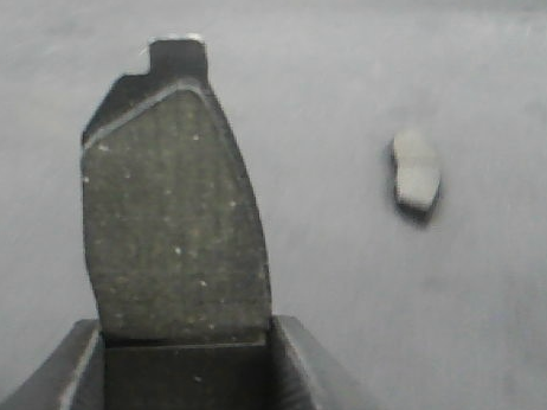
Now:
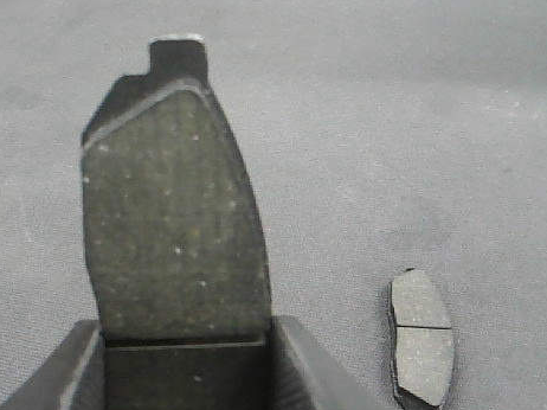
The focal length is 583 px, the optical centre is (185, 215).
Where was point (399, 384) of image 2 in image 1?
[399, 199]
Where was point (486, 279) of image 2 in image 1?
[465, 136]
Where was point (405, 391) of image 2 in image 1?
[403, 203]
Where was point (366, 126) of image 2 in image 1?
[370, 41]
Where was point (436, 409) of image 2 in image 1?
[426, 212]
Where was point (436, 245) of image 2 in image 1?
[427, 117]
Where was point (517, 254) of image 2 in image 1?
[490, 119]
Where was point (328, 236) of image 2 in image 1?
[342, 114]
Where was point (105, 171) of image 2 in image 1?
moved
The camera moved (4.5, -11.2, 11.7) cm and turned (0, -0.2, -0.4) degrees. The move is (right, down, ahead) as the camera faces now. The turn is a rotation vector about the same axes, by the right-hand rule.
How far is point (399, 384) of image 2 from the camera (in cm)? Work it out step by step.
In image 1: (399, 199)
Lens distortion: small
Without the rotation = (399, 199) rotated by (0, 0.2, 0.4) degrees = (401, 200)
Parallax in y = 200 - 384 = -184 px
Pixels from centre = 200 - 215 = -15 px
Depth = (focal length * move down - pixels from centre * move ahead) / parallax = (583 * (-11.2) - (-15) * 11.7) / (-184) = (-6529.6 - (-175.5)) / (-184) = -6354.1 / (-184) = 34.5 cm
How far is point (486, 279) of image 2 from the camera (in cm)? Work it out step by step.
In image 1: (465, 136)
Lens distortion: small
Without the rotation = (465, 136) rotated by (0, 0.2, 0.4) degrees = (468, 138)
Parallax in y = 138 - 279 = -141 px
Pixels from centre = 138 - 215 = -77 px
Depth = (focal length * move down - pixels from centre * move ahead) / parallax = (583 * (-11.2) - (-77) * 11.7) / (-141) = (-6529.6 - (-900.9)) / (-141) = -5628.7 / (-141) = 39.9 cm
